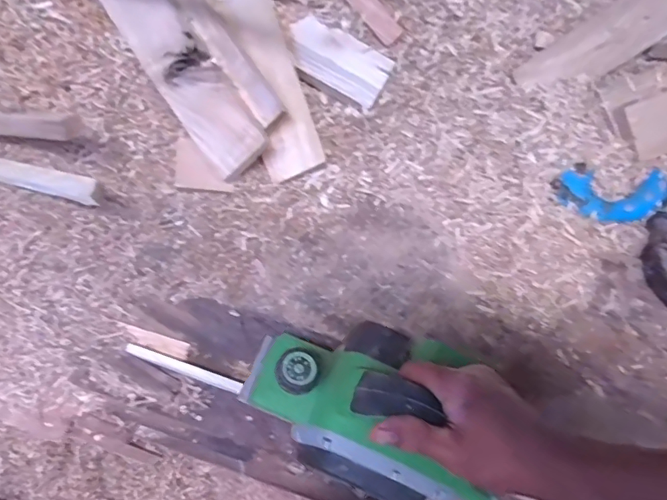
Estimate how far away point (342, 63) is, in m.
0.631
